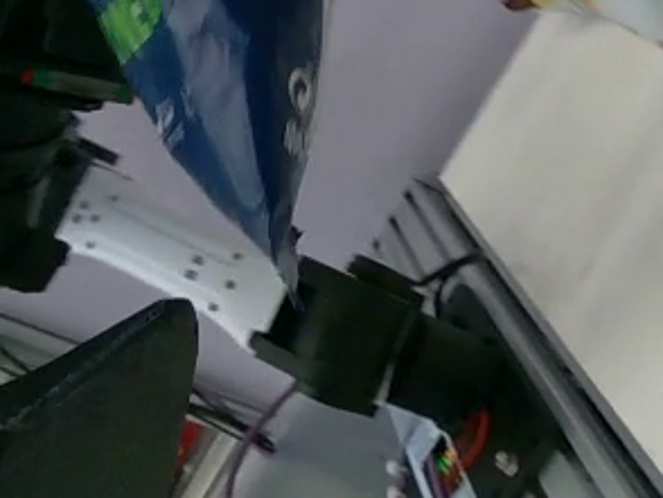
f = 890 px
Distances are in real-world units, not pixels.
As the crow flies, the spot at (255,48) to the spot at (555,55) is 62 centimetres.
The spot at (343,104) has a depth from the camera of 81 centimetres.
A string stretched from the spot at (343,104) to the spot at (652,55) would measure 32 centimetres.
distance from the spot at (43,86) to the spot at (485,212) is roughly 48 centimetres
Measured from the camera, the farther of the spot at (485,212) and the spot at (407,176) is the spot at (407,176).
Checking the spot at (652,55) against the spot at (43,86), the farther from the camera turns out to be the spot at (652,55).
